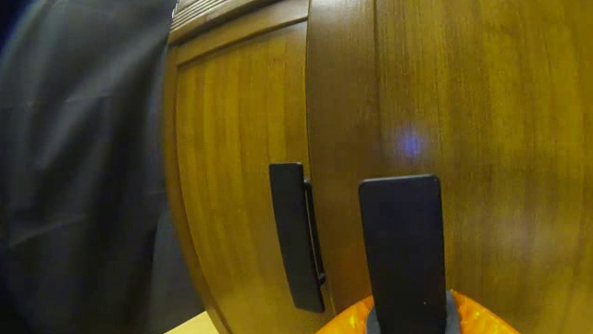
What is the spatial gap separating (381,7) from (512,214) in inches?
5.87

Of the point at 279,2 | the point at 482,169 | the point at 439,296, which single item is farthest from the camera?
the point at 279,2

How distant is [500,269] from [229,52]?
0.279 meters

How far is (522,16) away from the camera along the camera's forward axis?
0.105 meters

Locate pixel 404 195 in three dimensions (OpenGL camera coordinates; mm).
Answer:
(36, -11, -95)

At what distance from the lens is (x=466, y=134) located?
0.128m

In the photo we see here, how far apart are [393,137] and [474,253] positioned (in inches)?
3.35

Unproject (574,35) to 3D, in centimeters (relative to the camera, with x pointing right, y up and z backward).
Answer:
(14.0, 8.8, -9.2)

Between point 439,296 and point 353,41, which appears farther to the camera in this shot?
point 353,41

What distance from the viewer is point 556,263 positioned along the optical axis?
0.110 m

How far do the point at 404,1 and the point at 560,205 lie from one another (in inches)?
6.19

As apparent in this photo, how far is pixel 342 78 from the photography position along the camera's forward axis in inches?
5.66

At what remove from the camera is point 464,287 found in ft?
0.446

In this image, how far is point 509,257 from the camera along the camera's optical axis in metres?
0.124

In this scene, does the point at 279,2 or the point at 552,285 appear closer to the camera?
the point at 552,285

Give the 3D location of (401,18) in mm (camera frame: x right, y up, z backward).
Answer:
(49, 92, -134)

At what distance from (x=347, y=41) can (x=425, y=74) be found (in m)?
0.046

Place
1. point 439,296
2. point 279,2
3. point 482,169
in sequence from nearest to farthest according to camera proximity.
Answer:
point 439,296
point 482,169
point 279,2

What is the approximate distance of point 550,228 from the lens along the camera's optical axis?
11.2 centimetres

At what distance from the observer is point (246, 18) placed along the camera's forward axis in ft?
0.773

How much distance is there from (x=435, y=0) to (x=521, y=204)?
0.453 feet

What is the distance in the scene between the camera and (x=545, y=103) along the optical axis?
10.7 centimetres

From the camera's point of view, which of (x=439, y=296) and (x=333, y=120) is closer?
(x=439, y=296)
